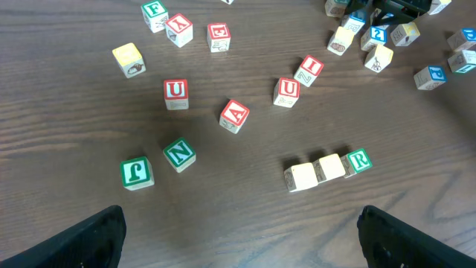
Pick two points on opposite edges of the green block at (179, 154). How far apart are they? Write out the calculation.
Real size ≈ 3.1 cm
Edges: (169, 162), (191, 146)
Size in pixels = √((191 - 169)² + (162 - 146)²) = 27 px
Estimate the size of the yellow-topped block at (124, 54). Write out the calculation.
Real size ≈ 2.9 cm
Edges: (116, 59), (136, 49)
Size in pixels = √((136 - 116)² + (59 - 49)²) = 22 px
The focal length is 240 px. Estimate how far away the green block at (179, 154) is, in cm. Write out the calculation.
Distance = focal length × real size / size in pixels = 240 × 3.1 / 27 = 27.6 cm
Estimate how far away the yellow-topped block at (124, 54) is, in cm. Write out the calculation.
Distance = focal length × real size / size in pixels = 240 × 2.9 / 22 = 31.6 cm
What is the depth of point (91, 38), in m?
0.357
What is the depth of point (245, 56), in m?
0.391
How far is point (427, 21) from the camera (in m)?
0.507
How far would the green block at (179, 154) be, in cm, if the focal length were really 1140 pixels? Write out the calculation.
Distance = focal length × real size / size in pixels = 1140 × 3.1 / 27 = 130.9 cm
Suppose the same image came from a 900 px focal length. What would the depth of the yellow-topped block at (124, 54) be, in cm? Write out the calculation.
Distance = focal length × real size / size in pixels = 900 × 2.9 / 22 = 118.6 cm
